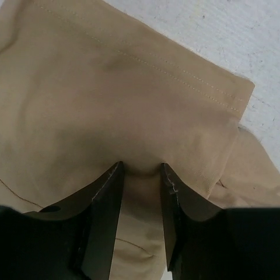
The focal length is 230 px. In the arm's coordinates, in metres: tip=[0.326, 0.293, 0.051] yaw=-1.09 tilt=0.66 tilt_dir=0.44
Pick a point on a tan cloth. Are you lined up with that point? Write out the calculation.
Tan cloth: at (111, 99)
Where the gripper would land if lowered straight down: (141, 162)
Offset right in the image: about -0.021 m
Offset up in the image: about 0.044 m
Image right, in the arm's axes = (cos(yaw), sin(yaw)) = (cos(-1.09), sin(-1.09)) = (0.462, -0.887)
Image up, in the arm's axes = (-sin(yaw), cos(yaw)) = (0.887, 0.462)
Move = offset right * image right + offset up * image up = -0.021 * (0.462, -0.887) + 0.044 * (0.887, 0.462) = (0.029, 0.039) m
Goal = tip + move = (0.326, 0.293) + (0.029, 0.039) = (0.355, 0.332) m
Distance to move = sqrt(0.029^2 + 0.039^2) = 0.049 m
Lined up (within 0.02 m)? 0.049 >= 0.02, so no
